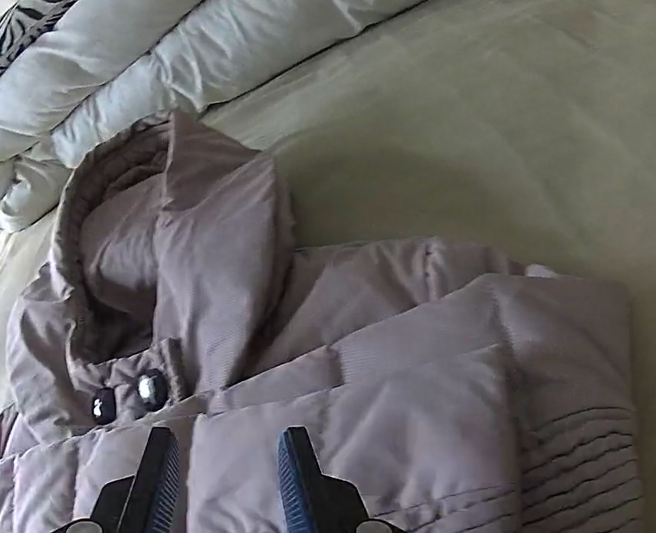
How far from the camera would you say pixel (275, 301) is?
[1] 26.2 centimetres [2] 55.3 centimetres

1

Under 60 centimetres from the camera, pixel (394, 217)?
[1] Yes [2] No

1

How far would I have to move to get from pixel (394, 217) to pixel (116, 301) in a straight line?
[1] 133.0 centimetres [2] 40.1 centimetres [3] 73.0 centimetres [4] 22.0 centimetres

4

